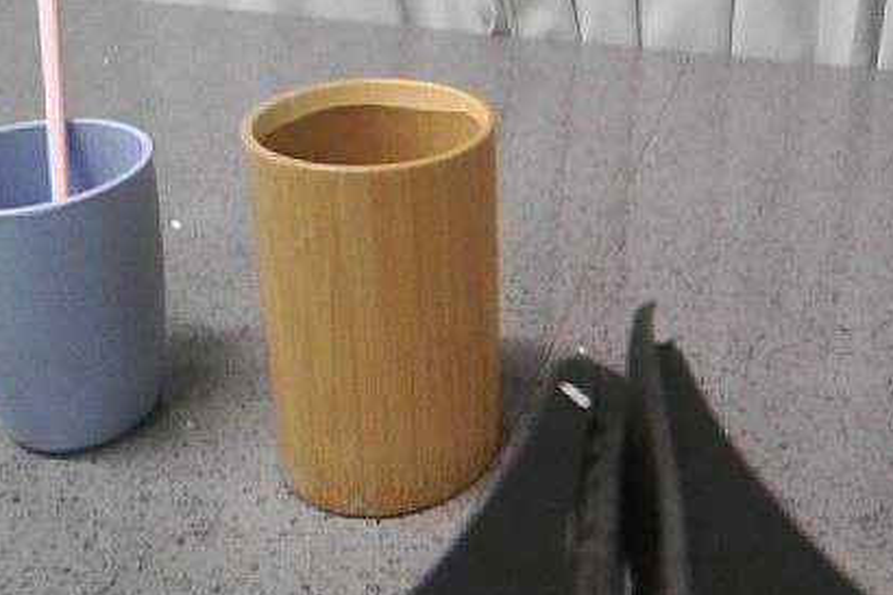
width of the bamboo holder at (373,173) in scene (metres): 0.078
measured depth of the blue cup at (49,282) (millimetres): 359
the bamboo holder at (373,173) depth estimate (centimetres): 32.0
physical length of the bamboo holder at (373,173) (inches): 6.0
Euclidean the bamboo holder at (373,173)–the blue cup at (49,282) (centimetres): 12.7
